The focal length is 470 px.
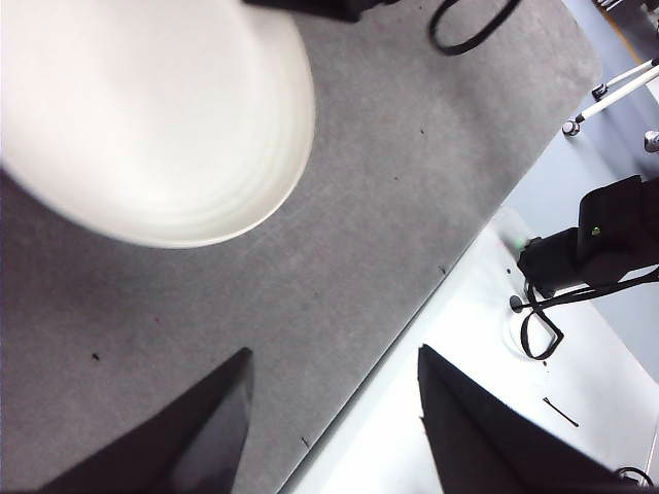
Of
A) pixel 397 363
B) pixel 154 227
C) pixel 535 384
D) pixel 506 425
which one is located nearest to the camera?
pixel 506 425

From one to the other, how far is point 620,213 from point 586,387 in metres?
0.210

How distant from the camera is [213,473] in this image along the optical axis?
9.3cm

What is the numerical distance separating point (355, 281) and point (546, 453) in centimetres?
34.6

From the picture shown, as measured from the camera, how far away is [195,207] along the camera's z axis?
11.66 inches

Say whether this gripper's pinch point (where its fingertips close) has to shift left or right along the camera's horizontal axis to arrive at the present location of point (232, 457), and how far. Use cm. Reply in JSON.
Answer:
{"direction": "left", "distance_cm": 2.4}

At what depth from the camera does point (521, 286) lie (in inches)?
20.80

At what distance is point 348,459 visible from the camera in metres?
0.362

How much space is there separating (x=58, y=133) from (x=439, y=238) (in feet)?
1.156

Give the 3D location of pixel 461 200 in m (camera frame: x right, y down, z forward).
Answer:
(0.139, -0.053, 0.524)

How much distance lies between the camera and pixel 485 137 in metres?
0.583

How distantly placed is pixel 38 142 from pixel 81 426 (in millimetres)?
167

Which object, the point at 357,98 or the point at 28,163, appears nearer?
the point at 28,163

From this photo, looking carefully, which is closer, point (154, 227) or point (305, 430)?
point (154, 227)

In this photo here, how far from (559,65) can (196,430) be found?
82.0cm

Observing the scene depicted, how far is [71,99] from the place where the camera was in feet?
0.843

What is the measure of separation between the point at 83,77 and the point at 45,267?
120 millimetres

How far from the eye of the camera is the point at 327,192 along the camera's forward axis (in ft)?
1.417

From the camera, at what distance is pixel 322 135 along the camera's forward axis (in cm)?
44.9

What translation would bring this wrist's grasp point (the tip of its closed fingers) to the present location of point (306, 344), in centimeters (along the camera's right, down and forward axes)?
(-2.6, 4.8, 25.2)

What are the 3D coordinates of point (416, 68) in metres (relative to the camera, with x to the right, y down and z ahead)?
(0.094, -0.212, 0.554)

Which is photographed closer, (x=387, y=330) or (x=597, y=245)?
(x=387, y=330)

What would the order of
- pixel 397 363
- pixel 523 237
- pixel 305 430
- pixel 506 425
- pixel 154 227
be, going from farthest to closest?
pixel 523 237 → pixel 397 363 → pixel 305 430 → pixel 154 227 → pixel 506 425

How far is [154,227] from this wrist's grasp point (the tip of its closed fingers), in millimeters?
188

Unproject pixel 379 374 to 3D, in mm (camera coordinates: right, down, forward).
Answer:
(36, 108, 401)

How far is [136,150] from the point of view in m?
0.282

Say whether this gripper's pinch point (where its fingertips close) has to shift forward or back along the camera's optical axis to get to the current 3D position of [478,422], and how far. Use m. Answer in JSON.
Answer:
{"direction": "back", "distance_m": 0.042}
